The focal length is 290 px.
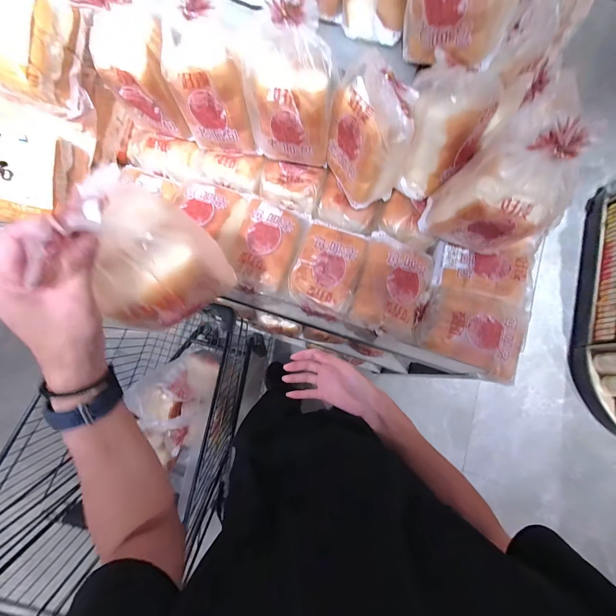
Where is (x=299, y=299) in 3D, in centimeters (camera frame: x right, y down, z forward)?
(-1.6, -1.6, 57.8)

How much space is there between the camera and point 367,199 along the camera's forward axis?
0.569 meters

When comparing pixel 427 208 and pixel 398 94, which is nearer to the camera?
pixel 398 94

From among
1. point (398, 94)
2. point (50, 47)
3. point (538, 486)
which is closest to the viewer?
point (398, 94)

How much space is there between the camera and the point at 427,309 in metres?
0.573

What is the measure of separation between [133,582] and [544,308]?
1.978m

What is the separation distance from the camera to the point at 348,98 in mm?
466

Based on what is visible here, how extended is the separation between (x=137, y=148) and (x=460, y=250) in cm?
72.8

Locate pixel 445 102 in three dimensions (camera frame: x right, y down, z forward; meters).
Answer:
(0.217, -0.324, 0.455)

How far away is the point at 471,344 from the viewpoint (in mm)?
524

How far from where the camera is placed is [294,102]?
47.0 centimetres

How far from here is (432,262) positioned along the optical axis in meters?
0.605

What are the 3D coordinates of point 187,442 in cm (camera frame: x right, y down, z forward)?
(-35.2, 39.2, 84.0)

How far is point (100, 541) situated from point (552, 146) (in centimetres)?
70.8

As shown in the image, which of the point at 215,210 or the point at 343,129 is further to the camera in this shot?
the point at 215,210

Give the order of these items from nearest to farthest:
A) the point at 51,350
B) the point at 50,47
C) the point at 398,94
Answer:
the point at 51,350, the point at 398,94, the point at 50,47

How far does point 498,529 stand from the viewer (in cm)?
39.7

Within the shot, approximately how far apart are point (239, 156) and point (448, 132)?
40.4cm

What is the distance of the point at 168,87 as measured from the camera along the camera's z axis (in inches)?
20.05

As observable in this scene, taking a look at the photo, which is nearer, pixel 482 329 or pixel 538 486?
pixel 482 329

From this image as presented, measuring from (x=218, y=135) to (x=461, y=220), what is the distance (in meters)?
0.488

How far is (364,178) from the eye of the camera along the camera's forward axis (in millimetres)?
529

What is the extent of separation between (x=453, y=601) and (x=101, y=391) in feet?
1.777
